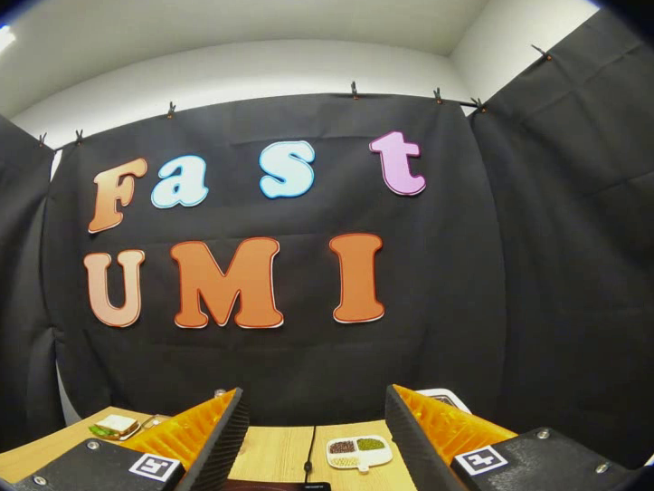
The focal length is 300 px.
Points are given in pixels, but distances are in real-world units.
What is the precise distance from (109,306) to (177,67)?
56.22 inches

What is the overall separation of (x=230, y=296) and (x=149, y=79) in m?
1.433

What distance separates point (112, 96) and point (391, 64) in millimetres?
1566

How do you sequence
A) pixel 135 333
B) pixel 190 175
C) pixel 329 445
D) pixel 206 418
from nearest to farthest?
pixel 206 418 → pixel 329 445 → pixel 135 333 → pixel 190 175

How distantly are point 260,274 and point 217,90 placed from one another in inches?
40.62

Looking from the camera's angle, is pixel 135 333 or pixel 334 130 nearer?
pixel 135 333

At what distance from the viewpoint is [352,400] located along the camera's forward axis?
78.7 cm

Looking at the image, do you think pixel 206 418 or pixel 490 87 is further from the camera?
pixel 490 87

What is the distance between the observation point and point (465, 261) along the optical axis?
0.905 metres

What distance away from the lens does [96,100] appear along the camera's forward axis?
41.34 inches

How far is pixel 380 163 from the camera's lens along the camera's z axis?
97.4cm

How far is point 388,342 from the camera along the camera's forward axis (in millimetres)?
835

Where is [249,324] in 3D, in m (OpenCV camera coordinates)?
(-0.234, 0.270, 0.820)

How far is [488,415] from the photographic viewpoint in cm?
78.1

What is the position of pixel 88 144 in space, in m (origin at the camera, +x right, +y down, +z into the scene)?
(-1.091, -0.569, 0.916)

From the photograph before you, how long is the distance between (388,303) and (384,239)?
0.229 meters

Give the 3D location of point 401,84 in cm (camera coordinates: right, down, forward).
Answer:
(39.3, -94.7, 124.6)

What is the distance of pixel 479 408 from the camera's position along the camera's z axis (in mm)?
789

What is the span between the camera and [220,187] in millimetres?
918

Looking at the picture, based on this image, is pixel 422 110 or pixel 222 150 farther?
pixel 422 110

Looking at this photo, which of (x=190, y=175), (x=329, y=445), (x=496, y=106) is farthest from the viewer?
(x=496, y=106)

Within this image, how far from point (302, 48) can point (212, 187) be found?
3.699 feet

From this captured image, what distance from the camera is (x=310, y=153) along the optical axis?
0.971 metres
